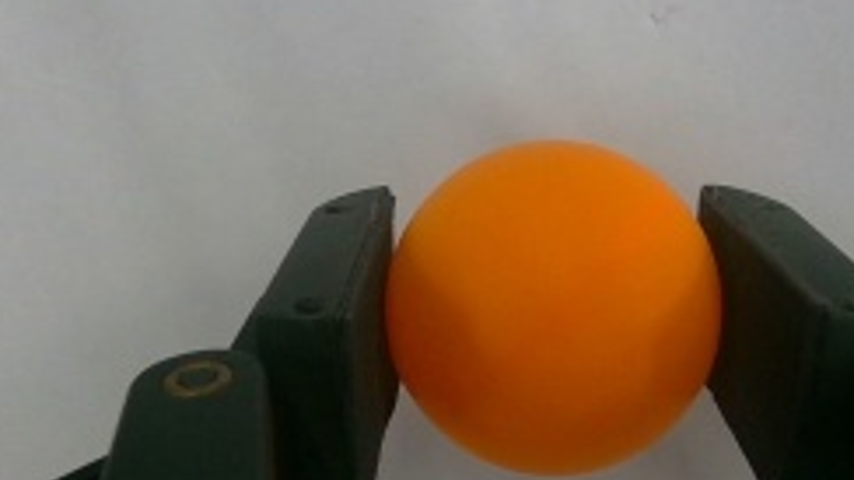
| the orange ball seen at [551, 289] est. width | 4.0 centimeters |
